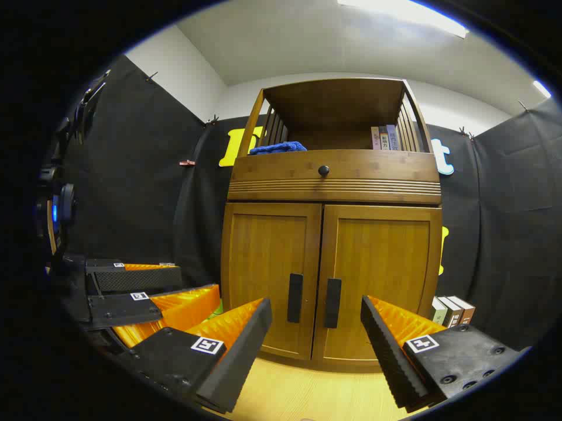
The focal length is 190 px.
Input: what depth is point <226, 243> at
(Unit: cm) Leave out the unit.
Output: 50.1
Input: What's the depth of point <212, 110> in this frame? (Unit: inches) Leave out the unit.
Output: 72.2
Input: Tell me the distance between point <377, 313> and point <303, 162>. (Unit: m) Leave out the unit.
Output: 0.432
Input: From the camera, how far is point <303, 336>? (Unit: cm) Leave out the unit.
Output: 38.9
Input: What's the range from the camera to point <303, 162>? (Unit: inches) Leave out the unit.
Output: 18.5
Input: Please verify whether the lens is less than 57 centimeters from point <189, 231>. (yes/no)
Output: no
